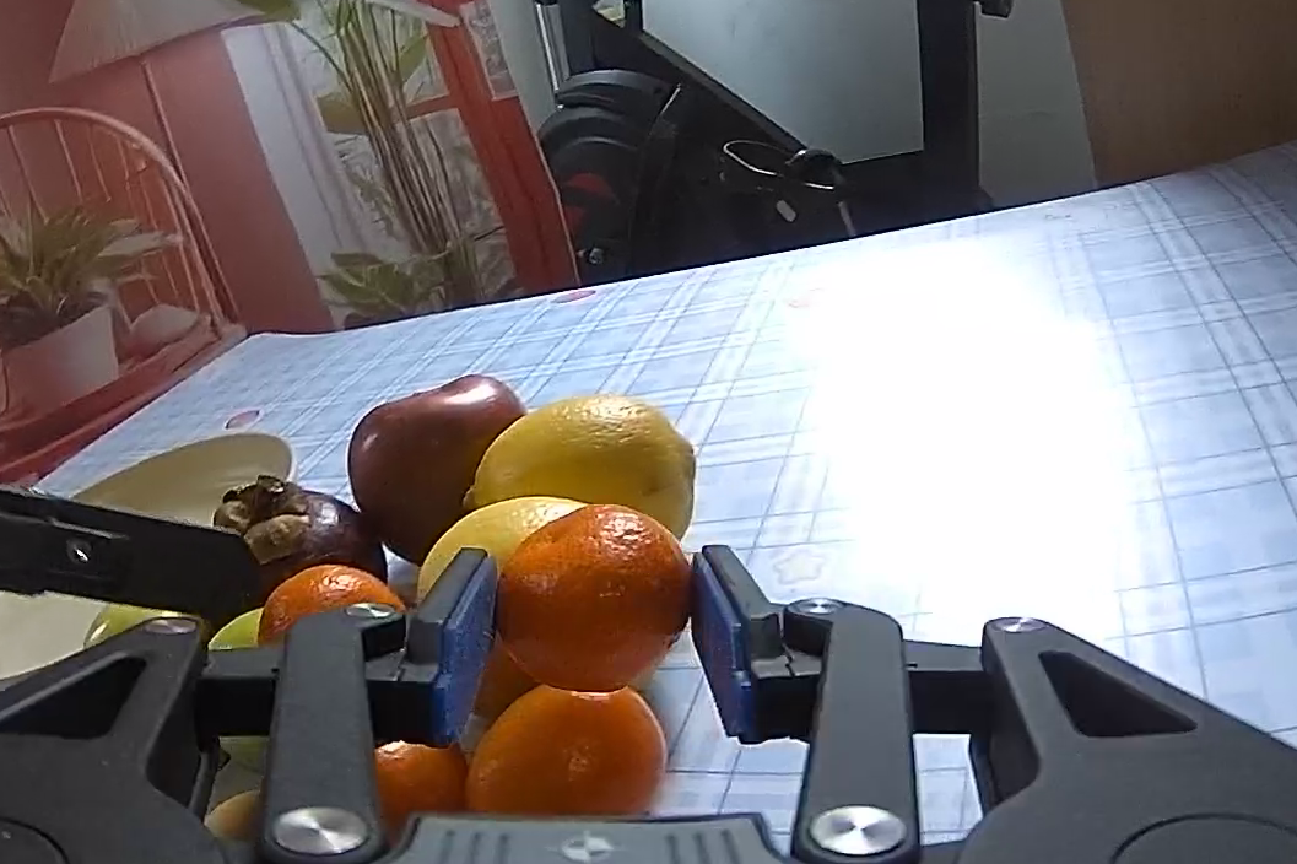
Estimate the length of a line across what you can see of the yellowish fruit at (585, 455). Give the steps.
Real size: about 5.6 cm
Edge pixels: (493, 442), (693, 471)
Size in the image = sqrt((693 - 493)^2 + (471 - 442)^2) = 202 px
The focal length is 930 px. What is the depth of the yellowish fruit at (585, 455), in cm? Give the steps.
Distance from the camera = focal length * real size / size in the image = 930 * 5.6 / 202 = 25.8 cm
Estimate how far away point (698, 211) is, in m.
1.23
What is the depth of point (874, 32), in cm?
121.3
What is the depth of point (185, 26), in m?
0.96
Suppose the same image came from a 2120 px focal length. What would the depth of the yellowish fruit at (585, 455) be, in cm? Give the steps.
Distance from the camera = focal length * real size / size in the image = 2120 * 5.6 / 202 = 58.8 cm
